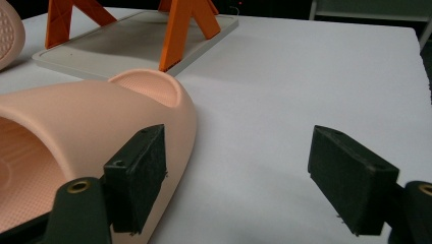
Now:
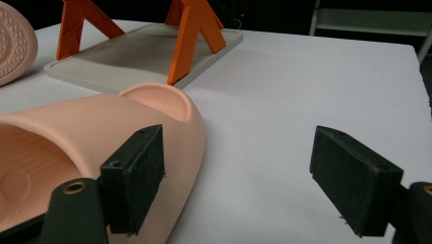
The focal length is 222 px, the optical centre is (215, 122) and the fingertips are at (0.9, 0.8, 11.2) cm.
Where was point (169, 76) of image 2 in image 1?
[161, 63]
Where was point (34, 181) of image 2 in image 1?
[15, 171]
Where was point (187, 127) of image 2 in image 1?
[178, 114]
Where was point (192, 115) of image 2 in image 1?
[182, 101]
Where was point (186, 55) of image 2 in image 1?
[178, 41]
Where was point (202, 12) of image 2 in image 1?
out of view
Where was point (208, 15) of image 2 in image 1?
[201, 0]
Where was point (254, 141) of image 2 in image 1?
[247, 128]
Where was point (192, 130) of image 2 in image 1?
[182, 117]
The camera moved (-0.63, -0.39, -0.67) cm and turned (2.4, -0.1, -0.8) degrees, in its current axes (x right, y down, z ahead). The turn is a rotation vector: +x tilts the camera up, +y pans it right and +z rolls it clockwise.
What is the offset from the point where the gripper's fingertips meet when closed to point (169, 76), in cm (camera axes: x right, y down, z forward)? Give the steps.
Match in image 1: (161, 63)
Lens distortion: small
With the camera's turn undone = (161, 63) rotated by (-2.4, 0.1, 0.8) degrees = (163, 72)
Disparity in x = 163 - 169 = -6 px, too small to triangulate
Depth by eye ≈ 26.3 cm
Right of the camera = (x - centre x) * depth / focal length = (169 - 215) * 26.3 / 222 = -5.4 cm
Down from the camera = (y - centre y) * depth / focal length = (76 - 122) * 26.3 / 222 = -5.4 cm
From the fingertips = (right, down, depth) - fingertips = (-5.4, -5.4, 26.3) - (0.9, 0.8, 11.2) = (-6.3, -6.2, 15.1) cm
Between the fingers? no
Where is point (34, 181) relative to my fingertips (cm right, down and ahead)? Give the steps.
Match in image 1: (15, 171)
Lens distortion: small
With the camera's turn undone = (15, 171) rotated by (-2.4, 0.1, 0.8) degrees = (13, 178)
Disparity in x = 13 - 34 = -21 px
Pixels from centre = 13 - 215 = -202 px
Depth = (focal length * move right - pixels from centre * move ahead) / disparity = (222 * (-0.63) - (-202) * (-0.67)) / (-21) = (-139.86 - 135.34) / (-21) = -275.2 / (-21) = 13.1 cm
Right of the camera = (x - centre x) * depth / focal length = (34 - 215) * 13.1 / 222 = -10.7 cm
Down from the camera = (y - centre y) * depth / focal length = (181 - 122) * 13.1 / 222 = 3.5 cm
From the fingertips = (right, down, depth) - fingertips = (-10.7, 3.5, 13.1) - (0.9, 0.8, 11.2) = (-11.6, 2.7, 1.9) cm
Between the fingers? no
